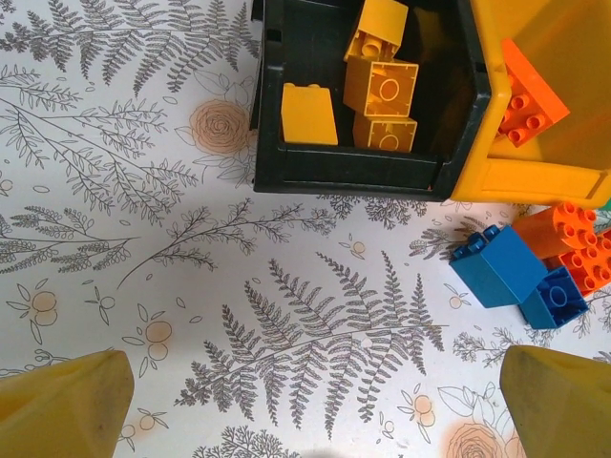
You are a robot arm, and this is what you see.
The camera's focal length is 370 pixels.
**Which of the image's two halves, right or left, should you print if you want the red-orange lego at (525, 95) out of the print?
Options: right | left**
left

**Is a rightward sweep from the image centre the one that risks meeting the red-orange lego at (525, 95)?
Options: yes | no**
yes

